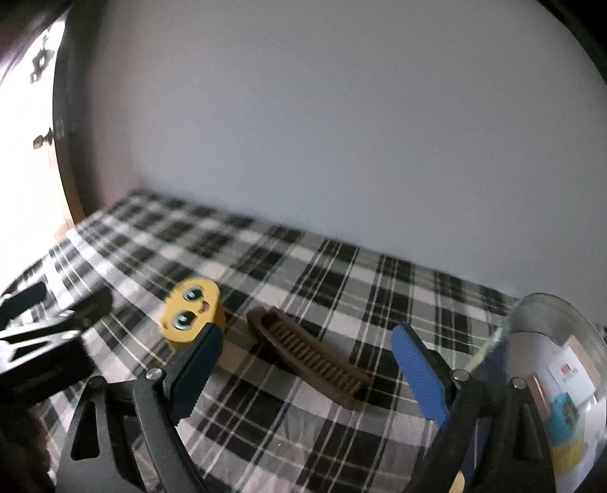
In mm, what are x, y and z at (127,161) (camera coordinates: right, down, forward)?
(-389, -218, 361)

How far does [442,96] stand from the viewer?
0.150m

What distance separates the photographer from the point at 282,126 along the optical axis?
0.754 ft

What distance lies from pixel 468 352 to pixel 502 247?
13.5cm

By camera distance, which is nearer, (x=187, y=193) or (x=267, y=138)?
(x=267, y=138)

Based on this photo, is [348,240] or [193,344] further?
[348,240]

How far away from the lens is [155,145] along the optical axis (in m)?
0.311

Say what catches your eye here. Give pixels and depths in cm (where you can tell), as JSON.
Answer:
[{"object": "brown comb", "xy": [309, 358], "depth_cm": 13.8}, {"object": "plaid cloth", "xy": [342, 436], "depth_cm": 11.0}, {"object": "shiny metal container", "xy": [561, 364]}]

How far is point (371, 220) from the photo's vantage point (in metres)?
0.253

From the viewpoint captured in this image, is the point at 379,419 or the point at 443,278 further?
the point at 443,278

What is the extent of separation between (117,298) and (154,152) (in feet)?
0.952

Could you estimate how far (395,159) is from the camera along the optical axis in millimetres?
206

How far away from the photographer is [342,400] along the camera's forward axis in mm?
119

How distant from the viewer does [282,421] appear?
0.381 ft

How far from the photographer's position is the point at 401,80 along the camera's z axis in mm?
158

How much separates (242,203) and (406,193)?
0.699ft

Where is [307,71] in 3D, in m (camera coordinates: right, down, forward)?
(0.002, -0.199, 0.184)

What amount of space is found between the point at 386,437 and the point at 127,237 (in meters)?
0.361
